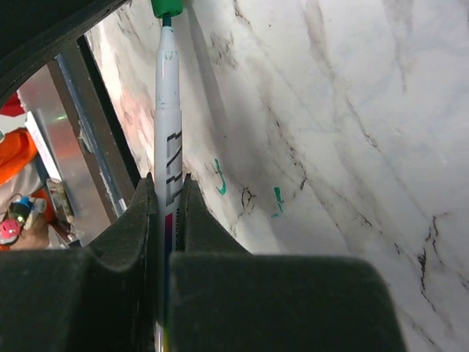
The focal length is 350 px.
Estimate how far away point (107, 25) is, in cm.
20.6
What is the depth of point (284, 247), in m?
0.135
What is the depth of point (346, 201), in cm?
10.1
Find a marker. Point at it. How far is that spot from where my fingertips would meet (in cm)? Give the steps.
Where the fingertips would meet: pixel (174, 187), depth: about 14.9 cm
Marker: pixel (167, 93), depth: about 12.4 cm
Ahead = object depth - fingertip depth = 12.4 - 14.9 = -2.5 cm
Right of the fingertips: about -0.2 cm
Down from the fingertips: about -3.7 cm
Distance = sqrt(ahead^2 + right^2 + down^2) = sqrt((-2.5)^2 + (-0.2)^2 + (-3.7)^2) = 4.5 cm
